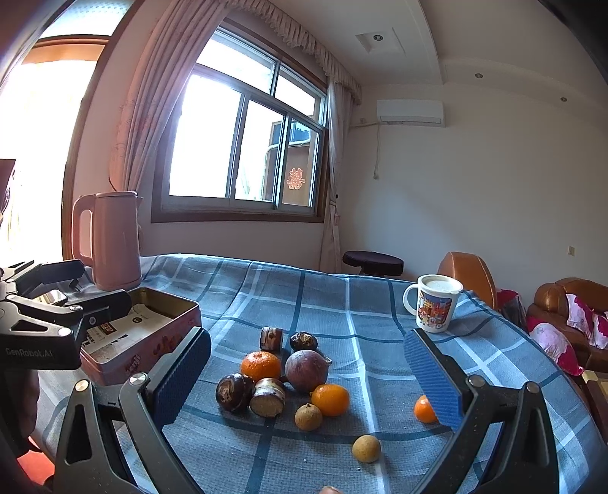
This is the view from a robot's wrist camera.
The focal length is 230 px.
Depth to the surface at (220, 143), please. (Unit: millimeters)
1423 mm
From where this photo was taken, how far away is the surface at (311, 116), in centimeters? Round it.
226 cm
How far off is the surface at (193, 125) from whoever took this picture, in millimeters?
1202 mm
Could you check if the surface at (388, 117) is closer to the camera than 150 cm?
no
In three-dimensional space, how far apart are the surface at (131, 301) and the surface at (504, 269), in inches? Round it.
107 in
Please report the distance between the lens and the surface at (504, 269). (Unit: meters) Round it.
1.76 m
